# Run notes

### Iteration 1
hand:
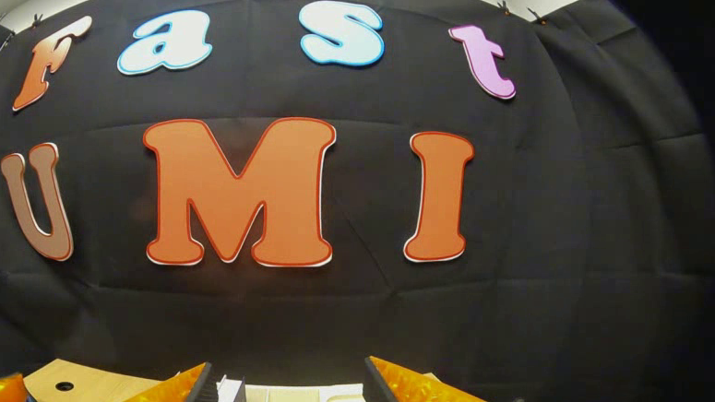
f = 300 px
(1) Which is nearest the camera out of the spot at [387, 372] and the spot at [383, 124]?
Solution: Going with the spot at [387, 372].
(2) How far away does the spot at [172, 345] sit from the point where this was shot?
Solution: It's about 48.2 centimetres away.
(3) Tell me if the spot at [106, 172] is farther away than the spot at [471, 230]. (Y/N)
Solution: N

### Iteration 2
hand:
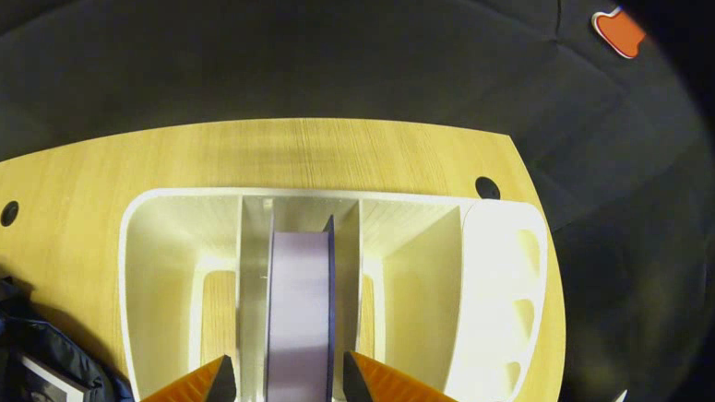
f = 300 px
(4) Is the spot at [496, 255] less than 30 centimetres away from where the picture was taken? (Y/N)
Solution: Y
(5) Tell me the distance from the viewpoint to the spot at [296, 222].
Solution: Maybe 22.3 centimetres.

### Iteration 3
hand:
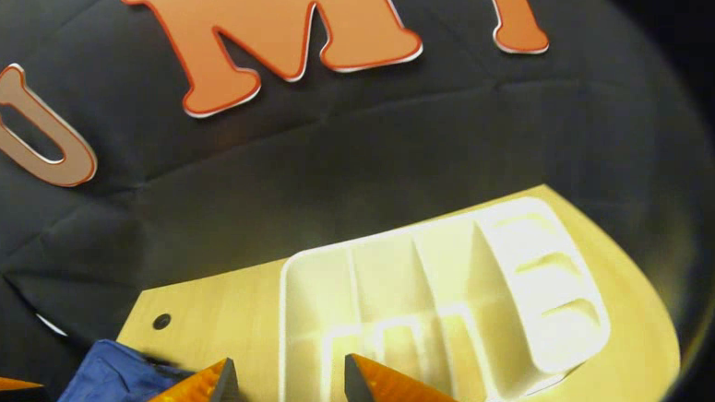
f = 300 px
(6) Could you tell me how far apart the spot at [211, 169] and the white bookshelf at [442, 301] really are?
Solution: Roughly 43.1 centimetres.
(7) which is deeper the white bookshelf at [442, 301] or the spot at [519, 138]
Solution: The farther one is the spot at [519, 138].
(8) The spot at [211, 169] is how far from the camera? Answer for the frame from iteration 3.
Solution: About 44.1 centimetres.
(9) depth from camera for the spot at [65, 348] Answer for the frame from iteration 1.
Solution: Around 39.1 centimetres.
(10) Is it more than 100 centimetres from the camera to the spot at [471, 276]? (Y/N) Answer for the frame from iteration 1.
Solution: N
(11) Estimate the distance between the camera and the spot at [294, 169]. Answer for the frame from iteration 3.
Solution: 47.9 centimetres, roughly.
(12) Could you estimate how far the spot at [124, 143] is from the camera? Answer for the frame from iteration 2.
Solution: 35.9 centimetres from the camera.
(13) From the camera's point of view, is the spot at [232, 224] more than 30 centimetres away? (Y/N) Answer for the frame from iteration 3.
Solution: Y
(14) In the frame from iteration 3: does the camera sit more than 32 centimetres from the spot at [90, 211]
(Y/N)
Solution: Y
